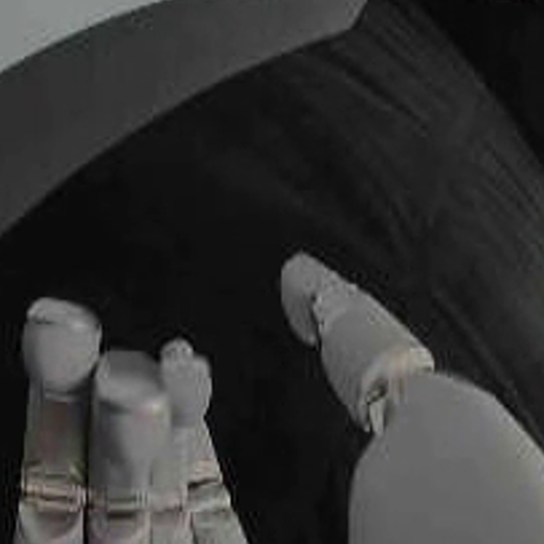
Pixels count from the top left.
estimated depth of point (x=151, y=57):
0.31 m
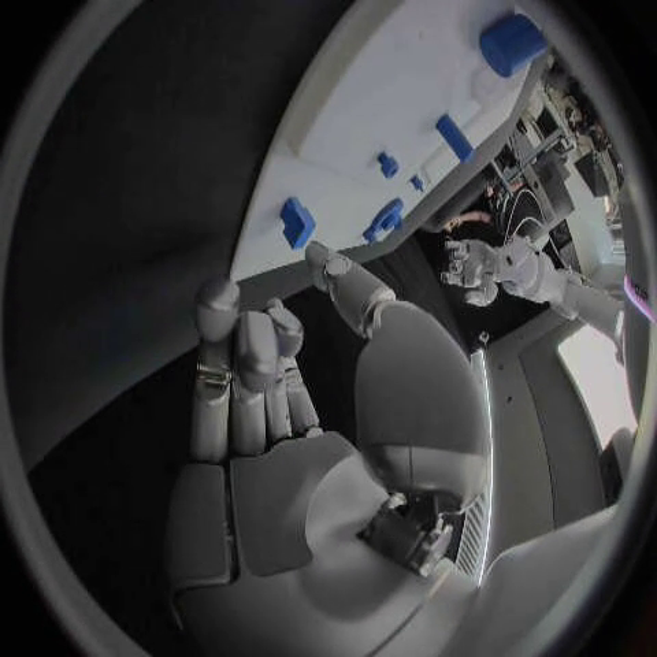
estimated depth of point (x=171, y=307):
0.12 m
